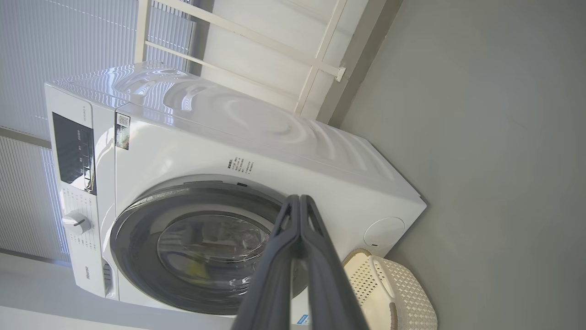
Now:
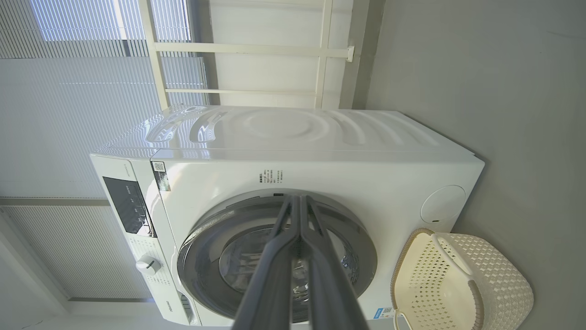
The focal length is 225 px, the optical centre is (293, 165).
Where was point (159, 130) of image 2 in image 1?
[130, 83]
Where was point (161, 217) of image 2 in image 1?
[107, 174]
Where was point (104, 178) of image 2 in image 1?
[54, 114]
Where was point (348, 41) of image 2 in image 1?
[341, 62]
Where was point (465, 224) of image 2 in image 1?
[398, 254]
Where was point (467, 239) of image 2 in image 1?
[396, 267]
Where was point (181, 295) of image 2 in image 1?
[105, 263]
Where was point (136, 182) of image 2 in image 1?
[91, 130]
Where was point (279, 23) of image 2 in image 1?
[284, 20]
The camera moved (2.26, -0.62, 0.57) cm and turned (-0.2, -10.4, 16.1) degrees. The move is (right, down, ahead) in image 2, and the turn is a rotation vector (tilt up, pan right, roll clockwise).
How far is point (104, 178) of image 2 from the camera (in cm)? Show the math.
Same point in image 1: (54, 114)
Lens distortion: too large to triangulate
Depth by eye ~ 42.5 cm
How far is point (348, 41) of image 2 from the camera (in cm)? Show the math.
Same point in image 1: (341, 62)
Lens distortion: small
Corrected for the turn = (341, 62) rotated by (0.2, 10.4, -16.1) degrees = (353, 41)
Disparity in x = 353 - 348 = 5 px, too small to triangulate
Depth by eye ~ 115.4 cm
